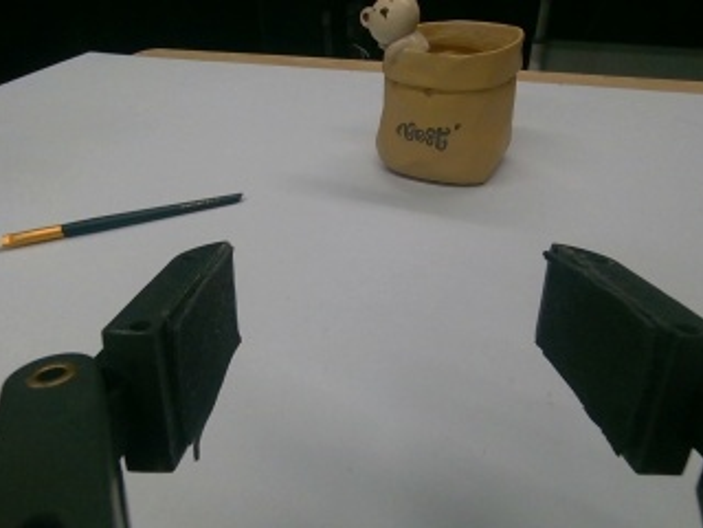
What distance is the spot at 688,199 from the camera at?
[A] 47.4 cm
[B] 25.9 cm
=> B
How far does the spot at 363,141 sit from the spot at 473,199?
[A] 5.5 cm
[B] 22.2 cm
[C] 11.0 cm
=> C
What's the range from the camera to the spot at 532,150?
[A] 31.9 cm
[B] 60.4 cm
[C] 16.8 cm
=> A
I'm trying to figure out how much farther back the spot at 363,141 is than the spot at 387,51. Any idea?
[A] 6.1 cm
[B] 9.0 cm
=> B
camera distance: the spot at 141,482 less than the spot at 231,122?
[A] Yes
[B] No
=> A
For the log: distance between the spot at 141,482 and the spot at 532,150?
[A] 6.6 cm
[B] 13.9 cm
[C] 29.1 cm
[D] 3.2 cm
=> C
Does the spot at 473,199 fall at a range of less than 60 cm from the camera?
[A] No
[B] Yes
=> B
